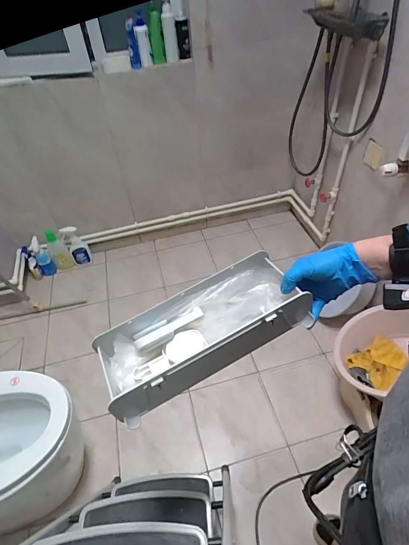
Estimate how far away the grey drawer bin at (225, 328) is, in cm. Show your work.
Endpoints: (112, 415), (307, 292)
Actual span ≈ 34.5 cm
Span in pixels = √((307 - 112)² + (415 - 292)²) = 231 px
Focal length ≈ 330 px
Distance from the camera = focal length · actual span / span in pixels = 330 · 34.5 / 231 = 49.3 cm
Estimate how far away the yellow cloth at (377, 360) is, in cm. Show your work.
Endpoints: (394, 341), (359, 381)
Actual span ≈ 17.4 cm
Span in pixels = √((394 - 359)² + (381 - 341)²) = 53 px
Distance from the camera = focal length · actual span / span in pixels = 330 · 17.4 / 53 = 108.3 cm
